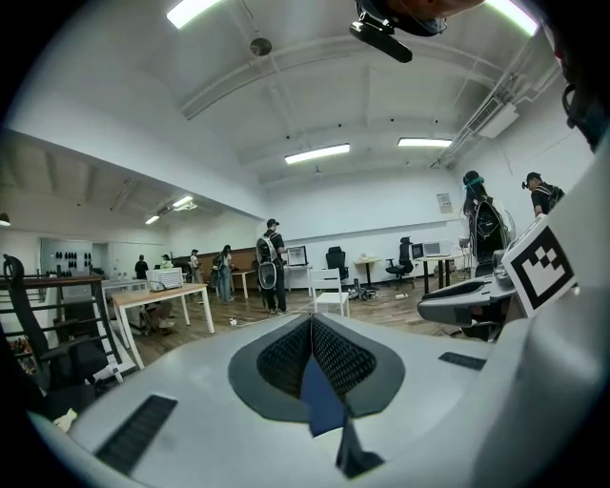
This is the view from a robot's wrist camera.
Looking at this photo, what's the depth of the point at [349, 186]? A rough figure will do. Roughly 3.4 meters.
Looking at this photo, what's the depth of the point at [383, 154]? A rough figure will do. Roughly 2.9 meters.
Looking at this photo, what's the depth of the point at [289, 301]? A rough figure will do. Roughly 2.9 meters.
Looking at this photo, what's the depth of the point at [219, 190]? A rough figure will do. Roughly 2.1 meters.
